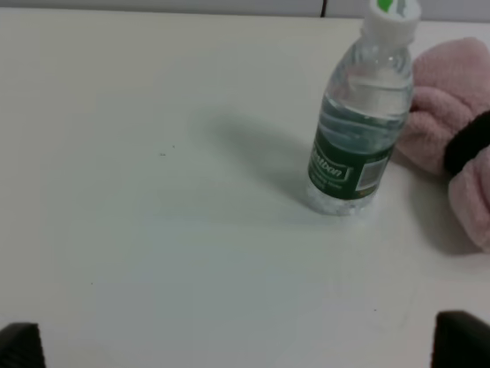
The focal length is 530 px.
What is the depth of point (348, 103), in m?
0.385
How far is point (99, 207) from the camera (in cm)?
46.1
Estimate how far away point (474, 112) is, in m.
0.445
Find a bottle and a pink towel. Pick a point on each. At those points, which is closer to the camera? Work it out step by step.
Bottle: at (359, 125), depth ~ 39.0 cm
Pink towel: at (456, 134), depth ~ 45.0 cm
Comparison: 39.0 < 45.0
Closer to the camera: bottle
